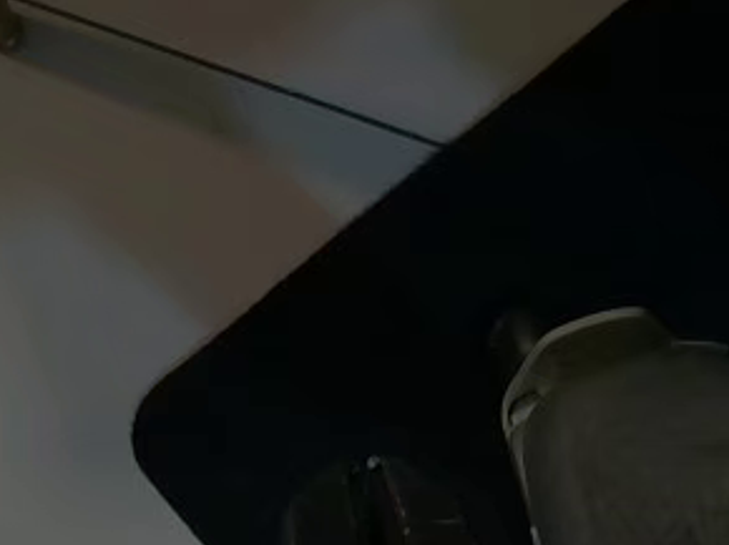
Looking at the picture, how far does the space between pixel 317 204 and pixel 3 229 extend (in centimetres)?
18.5

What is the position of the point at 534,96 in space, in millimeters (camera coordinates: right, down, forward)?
(96, -99, 594)

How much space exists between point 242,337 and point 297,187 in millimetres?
93

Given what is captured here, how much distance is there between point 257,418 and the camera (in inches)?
23.28

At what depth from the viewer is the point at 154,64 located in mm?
580

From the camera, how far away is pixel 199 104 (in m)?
0.580

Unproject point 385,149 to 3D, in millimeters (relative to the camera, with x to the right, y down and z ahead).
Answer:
(11, -69, 586)

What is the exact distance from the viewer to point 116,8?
1.902 ft

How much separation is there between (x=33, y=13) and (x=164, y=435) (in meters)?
0.255

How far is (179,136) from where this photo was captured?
0.581 meters

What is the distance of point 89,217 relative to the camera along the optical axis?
1.911 feet

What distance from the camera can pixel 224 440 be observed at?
591 mm

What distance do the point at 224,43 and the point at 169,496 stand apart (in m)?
0.266

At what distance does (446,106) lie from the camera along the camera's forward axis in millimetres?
589

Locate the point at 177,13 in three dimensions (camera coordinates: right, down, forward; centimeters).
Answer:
(-10.7, -14.6, 58.1)

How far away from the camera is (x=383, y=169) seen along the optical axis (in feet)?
1.925
